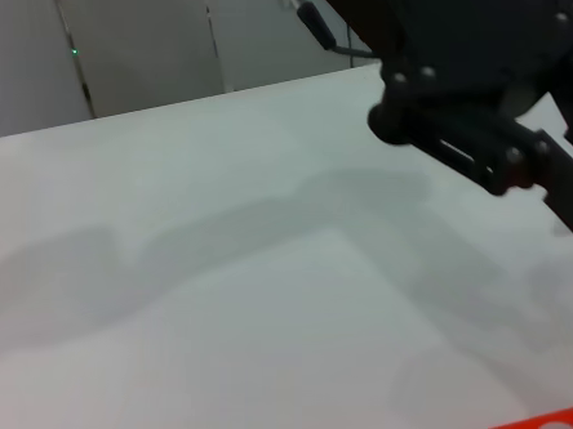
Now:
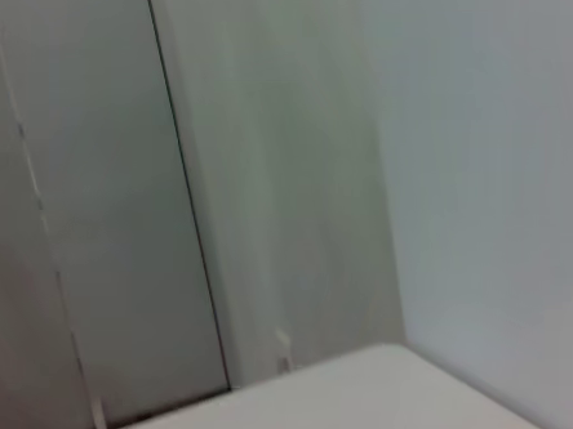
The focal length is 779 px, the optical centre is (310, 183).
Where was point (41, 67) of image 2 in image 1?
out of view
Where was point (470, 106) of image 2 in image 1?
out of view
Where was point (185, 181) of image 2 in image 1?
out of view
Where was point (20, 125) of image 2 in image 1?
out of view
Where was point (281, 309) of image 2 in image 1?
hidden
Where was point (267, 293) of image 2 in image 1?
out of view
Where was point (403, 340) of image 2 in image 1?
hidden
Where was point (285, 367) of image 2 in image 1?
hidden
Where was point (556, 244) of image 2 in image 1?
out of view
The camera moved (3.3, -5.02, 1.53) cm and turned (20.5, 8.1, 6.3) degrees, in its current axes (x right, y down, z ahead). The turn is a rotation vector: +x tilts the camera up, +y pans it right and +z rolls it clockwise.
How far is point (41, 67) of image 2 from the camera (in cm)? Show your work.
Same point in image 1: out of view, so can't triangulate
Estimated depth ≈ 162.1 cm
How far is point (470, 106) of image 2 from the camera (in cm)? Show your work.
Same point in image 1: out of view, so can't triangulate
Estimated depth ≈ 60.3 cm
